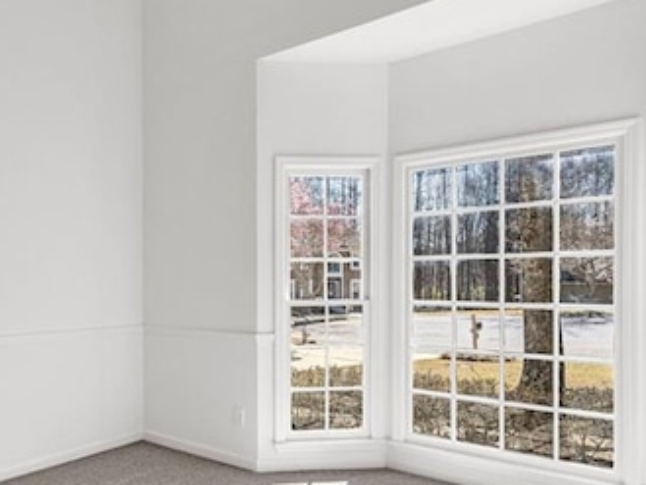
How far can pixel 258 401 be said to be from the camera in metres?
3.93

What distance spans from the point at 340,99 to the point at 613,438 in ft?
8.36

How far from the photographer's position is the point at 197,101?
14.1 ft

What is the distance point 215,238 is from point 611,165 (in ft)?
7.83

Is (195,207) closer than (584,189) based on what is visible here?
No

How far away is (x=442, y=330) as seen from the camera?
157 inches

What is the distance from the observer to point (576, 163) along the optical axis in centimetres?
364

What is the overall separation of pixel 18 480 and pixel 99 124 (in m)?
2.46

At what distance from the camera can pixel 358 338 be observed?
163 inches

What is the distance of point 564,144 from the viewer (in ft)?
11.9

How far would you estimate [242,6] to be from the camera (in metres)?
4.08

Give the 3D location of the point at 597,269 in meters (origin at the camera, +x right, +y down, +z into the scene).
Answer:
(1.47, 0.16, 3.56)

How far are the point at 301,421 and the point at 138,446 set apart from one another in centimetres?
128

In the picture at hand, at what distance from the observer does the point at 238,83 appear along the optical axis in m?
4.11

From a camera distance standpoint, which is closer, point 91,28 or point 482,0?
point 482,0

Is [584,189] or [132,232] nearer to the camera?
[584,189]

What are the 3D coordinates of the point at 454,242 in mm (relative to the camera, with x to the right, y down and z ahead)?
(800, 12, 3983)

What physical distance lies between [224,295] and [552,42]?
2445 mm

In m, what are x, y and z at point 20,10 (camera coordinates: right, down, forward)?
(-1.93, -1.47, 3.79)

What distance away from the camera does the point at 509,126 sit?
12.4ft

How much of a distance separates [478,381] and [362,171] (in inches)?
60.4
